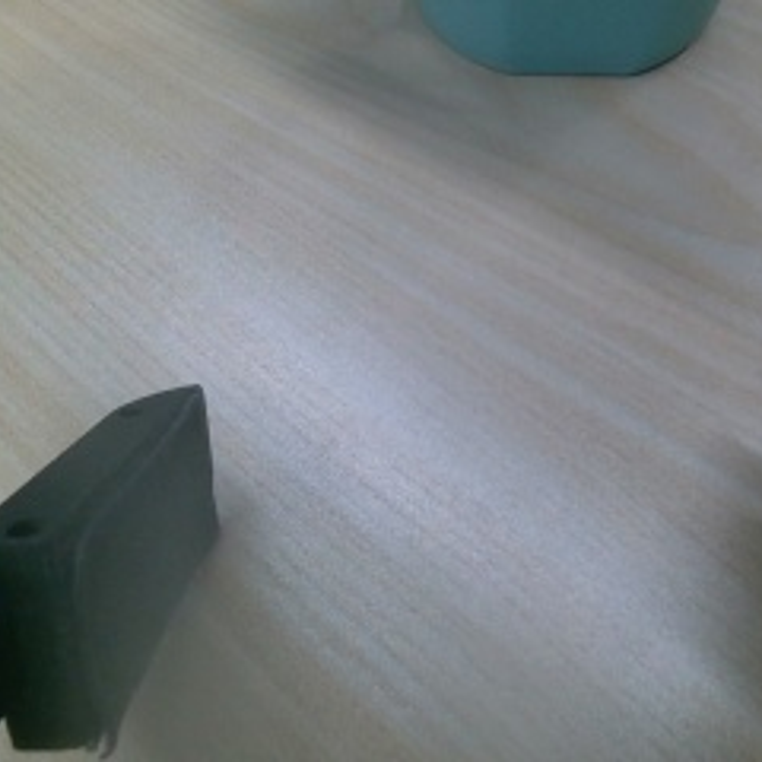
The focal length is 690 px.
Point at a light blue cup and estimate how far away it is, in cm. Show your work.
Pixel: (522, 36)
Edges: (446, 38), (693, 38)
Size in the image = 693 - 446 = 247 px
Actual size ≈ 5.3 cm
Depth = focal length * actual size / size in the image = 690 * 5.3 / 247 = 14.8 cm
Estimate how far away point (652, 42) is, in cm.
14.1
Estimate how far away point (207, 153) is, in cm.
14.1
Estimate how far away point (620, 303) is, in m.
0.122
